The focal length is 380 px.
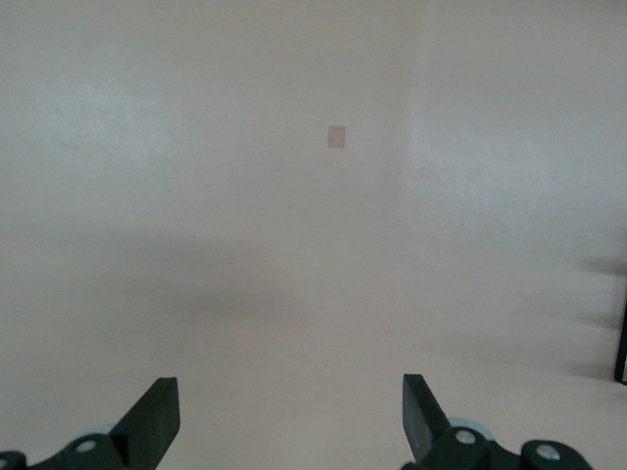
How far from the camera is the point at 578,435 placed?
0.553m

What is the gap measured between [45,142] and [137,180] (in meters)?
0.147

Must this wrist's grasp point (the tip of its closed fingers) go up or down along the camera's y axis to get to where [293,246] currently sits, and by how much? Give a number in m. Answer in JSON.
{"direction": "up", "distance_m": 0.052}

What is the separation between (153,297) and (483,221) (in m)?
0.492

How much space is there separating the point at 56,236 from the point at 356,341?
1.546 feet

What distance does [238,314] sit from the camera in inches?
22.04

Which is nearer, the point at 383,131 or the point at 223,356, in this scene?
the point at 383,131

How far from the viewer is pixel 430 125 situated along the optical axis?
52.4 cm

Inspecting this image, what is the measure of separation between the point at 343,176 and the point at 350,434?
38.4 centimetres

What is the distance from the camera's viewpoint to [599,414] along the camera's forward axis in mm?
550

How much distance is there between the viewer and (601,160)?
1.701 feet

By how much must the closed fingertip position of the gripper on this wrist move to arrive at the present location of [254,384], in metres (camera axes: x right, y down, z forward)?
(-0.083, 0.156, 0.404)

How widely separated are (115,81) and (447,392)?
65.8 cm

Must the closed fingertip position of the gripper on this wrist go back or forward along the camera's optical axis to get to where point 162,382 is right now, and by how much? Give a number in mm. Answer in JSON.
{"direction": "back", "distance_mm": 20}

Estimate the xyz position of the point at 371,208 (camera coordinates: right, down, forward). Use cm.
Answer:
(7.8, -4.4, 53.8)

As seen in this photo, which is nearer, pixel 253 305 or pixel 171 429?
pixel 171 429

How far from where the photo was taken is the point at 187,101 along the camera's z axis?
535 mm

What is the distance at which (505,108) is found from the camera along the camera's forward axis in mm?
518

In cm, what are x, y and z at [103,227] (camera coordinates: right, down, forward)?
(-31.4, -1.7, 55.6)

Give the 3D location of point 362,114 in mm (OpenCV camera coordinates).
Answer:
(64, -174, 526)

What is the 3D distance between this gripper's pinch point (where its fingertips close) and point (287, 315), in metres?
0.397

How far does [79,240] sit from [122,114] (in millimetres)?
197

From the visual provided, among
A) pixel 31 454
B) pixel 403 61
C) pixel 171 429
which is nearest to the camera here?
pixel 171 429

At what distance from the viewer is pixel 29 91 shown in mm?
543

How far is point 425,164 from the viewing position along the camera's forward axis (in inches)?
20.84

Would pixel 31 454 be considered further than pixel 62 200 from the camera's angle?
Yes

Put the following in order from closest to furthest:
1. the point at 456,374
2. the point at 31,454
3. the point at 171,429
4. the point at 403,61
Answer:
1. the point at 171,429
2. the point at 403,61
3. the point at 456,374
4. the point at 31,454
